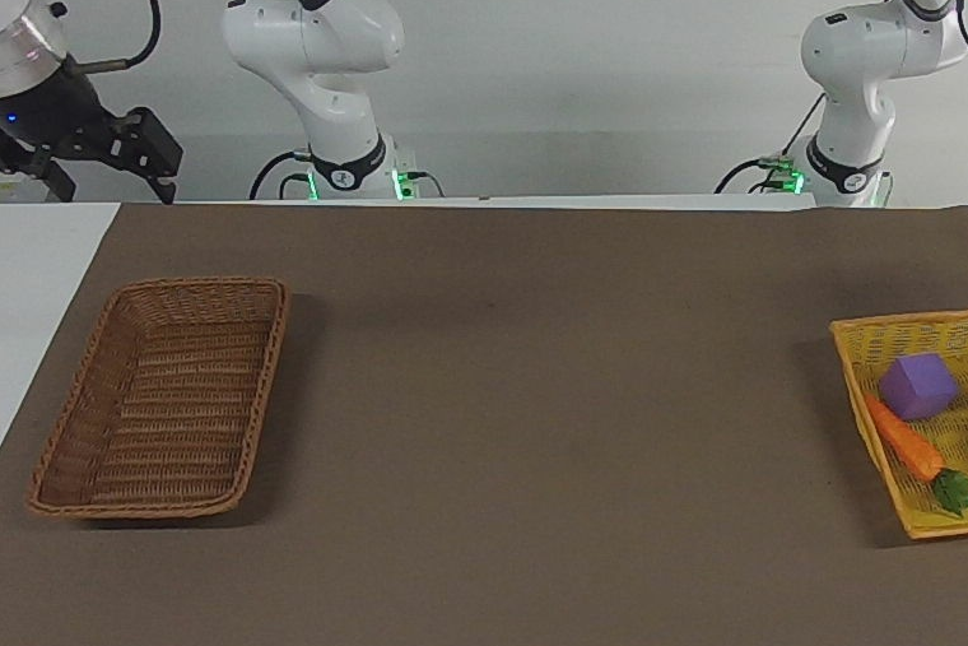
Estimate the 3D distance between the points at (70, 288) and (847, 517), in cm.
111.4
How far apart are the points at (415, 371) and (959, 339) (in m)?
0.744
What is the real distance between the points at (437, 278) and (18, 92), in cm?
61.7
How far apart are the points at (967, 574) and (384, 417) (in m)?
0.731
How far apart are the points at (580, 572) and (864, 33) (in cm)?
82.7
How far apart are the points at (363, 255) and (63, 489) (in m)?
0.491
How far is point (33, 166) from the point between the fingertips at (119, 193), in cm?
6.9
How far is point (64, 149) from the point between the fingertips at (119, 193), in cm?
7.7
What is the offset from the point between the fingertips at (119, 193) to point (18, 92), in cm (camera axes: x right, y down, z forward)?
1.9, -4.1, -15.4
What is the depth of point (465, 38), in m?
1.679
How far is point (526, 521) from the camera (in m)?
0.935
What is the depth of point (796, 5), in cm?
162.9
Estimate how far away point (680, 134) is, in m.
1.912
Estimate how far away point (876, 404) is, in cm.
98.9
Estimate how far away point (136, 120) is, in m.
0.637
